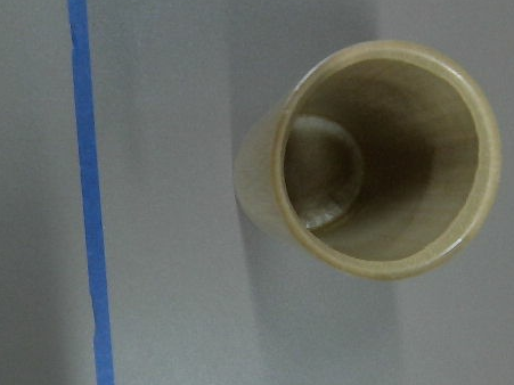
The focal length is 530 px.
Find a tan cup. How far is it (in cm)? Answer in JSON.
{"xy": [382, 158], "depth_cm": 28.0}
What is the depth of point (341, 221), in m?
0.30
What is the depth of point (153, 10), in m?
0.29
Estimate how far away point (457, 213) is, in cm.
19.4
